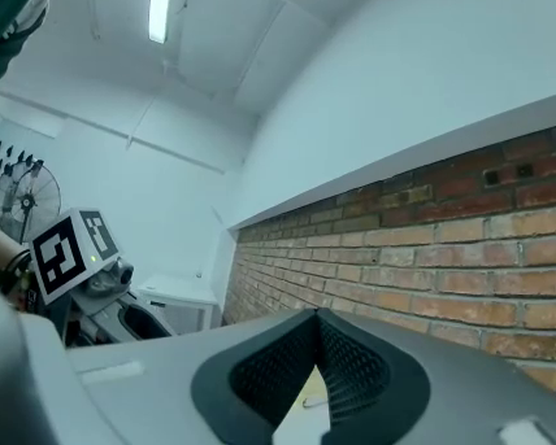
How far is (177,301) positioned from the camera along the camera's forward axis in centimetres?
137.2

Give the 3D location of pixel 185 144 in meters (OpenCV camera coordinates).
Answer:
(-1.192, -0.957, 2.338)

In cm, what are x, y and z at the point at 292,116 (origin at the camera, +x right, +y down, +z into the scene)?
(8.2, -73.0, 124.5)

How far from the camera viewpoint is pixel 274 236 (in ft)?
4.25

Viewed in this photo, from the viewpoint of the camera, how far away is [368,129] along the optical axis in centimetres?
50.1

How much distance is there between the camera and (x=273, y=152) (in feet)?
4.55

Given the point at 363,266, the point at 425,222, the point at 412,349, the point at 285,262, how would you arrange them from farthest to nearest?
the point at 285,262 → the point at 363,266 → the point at 425,222 → the point at 412,349

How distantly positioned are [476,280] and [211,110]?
3.09 meters

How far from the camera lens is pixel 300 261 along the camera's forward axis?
0.93 metres

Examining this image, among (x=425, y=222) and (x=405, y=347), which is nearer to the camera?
(x=405, y=347)

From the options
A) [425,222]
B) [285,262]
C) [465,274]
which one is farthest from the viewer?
[285,262]

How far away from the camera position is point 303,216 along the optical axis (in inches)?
39.94

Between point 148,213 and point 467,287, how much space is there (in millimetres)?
2619

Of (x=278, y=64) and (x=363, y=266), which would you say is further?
(x=278, y=64)

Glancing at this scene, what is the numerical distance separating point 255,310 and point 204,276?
1.19 m

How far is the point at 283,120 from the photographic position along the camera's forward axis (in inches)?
56.65

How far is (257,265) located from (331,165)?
3.361 feet

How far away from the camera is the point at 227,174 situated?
8.234ft

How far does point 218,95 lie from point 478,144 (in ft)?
10.21

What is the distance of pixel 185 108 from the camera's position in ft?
7.75

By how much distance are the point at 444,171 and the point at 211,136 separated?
2666 mm

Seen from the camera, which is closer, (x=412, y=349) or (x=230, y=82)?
(x=412, y=349)

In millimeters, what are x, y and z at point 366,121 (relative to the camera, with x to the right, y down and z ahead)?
(262, -314, 514)
